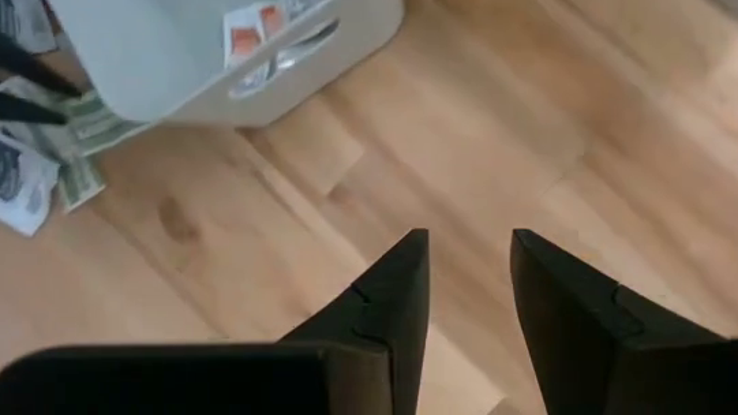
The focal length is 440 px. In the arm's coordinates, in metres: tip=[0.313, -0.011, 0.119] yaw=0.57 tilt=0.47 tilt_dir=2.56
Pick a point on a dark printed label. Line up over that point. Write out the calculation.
Dark printed label: at (6, 180)
Where the gripper would land: (501, 219)
Gap right in the picture ≈ -0.305 m
Gap up in the picture ≈ 0.019 m
Picture right, in the arm's axes = (cos(yaw), sin(yaw)) = (cos(0.57), sin(0.57)) = (0.842, 0.540)
Picture up, in the arm's axes = (-sin(yaw), cos(yaw)) = (-0.540, 0.842)
Move = gap right * picture right + gap up * picture up = -0.305 * (0.842, 0.540) + 0.019 * (-0.540, 0.842) = (-0.267, -0.149) m
Goal = tip + move = (0.313, -0.011) + (-0.267, -0.149) = (0.046, -0.160) m
Length of the move = sqrt((-0.267)^2 + (-0.149)^2) = 0.306 m
Lined up before moving (within 0.02 m)? 0.306 >= 0.02, so no
